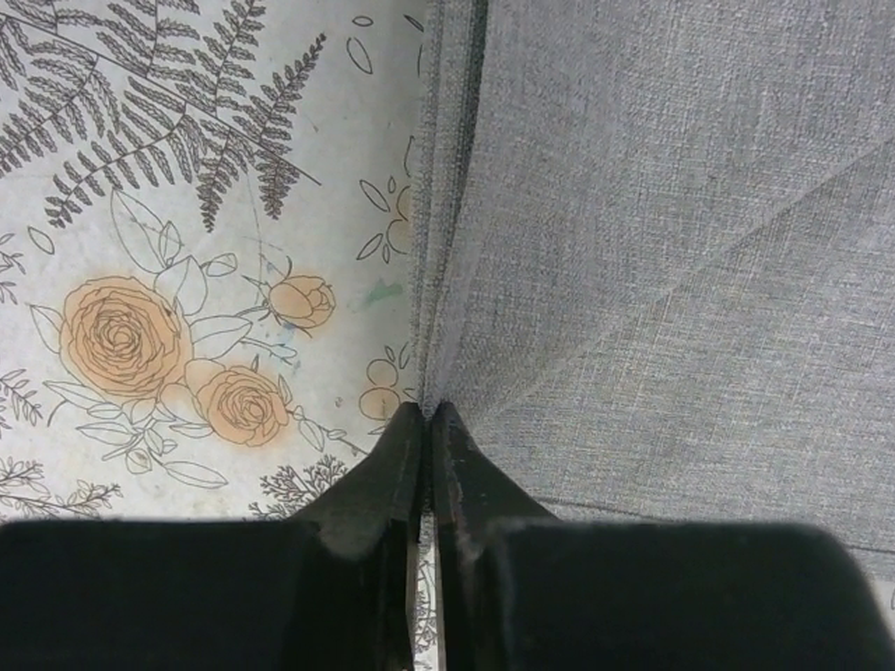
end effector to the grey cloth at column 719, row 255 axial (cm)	4
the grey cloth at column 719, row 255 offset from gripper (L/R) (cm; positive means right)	8
